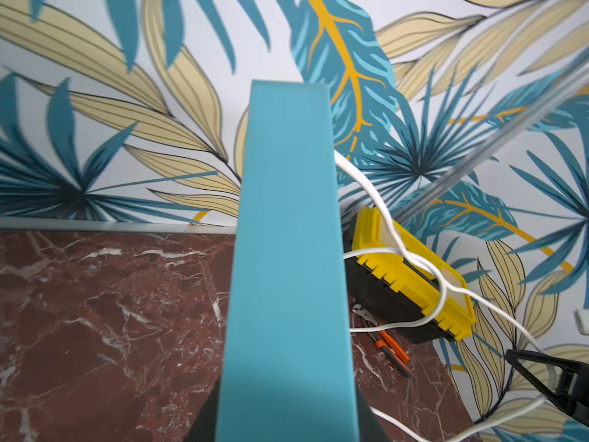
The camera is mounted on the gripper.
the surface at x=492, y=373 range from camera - 69cm
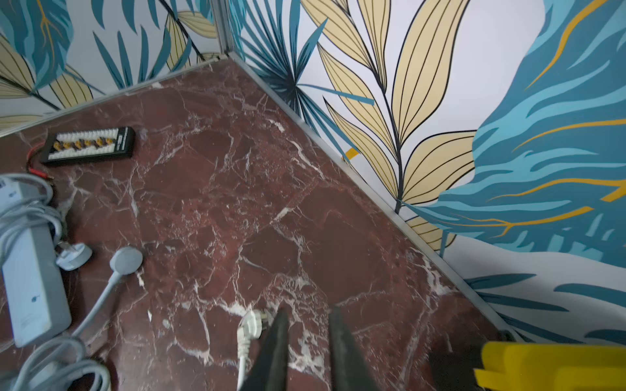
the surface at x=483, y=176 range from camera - 31cm
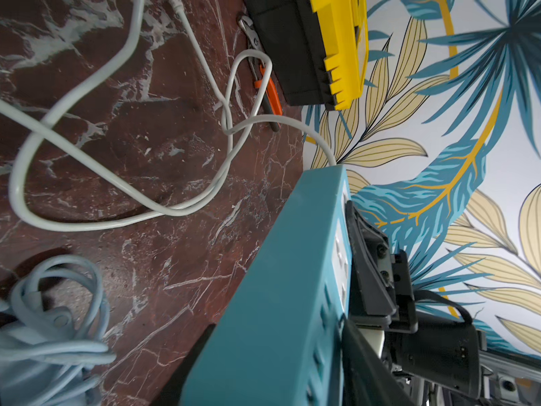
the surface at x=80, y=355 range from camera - 18cm
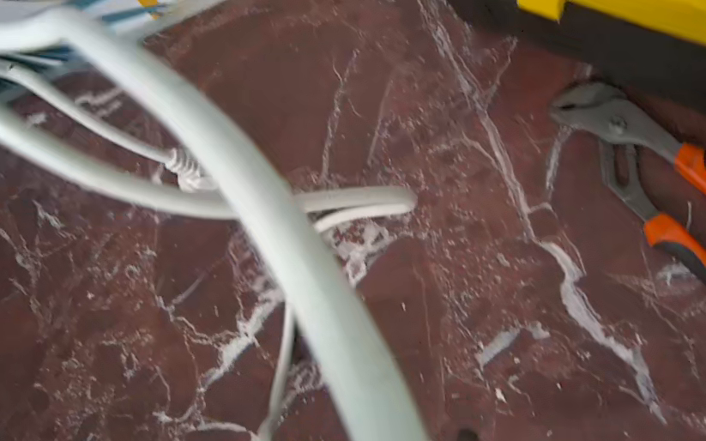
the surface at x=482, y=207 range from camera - 39cm
